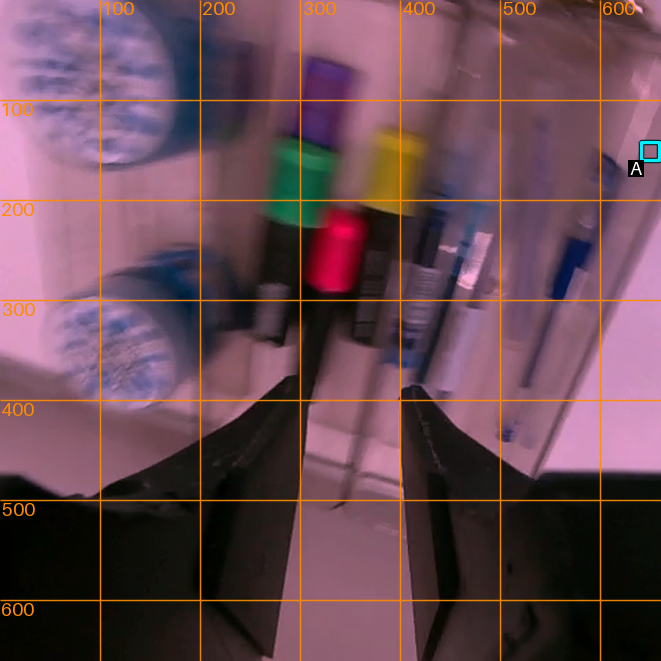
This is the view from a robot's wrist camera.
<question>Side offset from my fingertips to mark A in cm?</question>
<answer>11.9 cm right.</answer>
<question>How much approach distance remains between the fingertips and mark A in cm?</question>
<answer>11.8 cm.</answer>
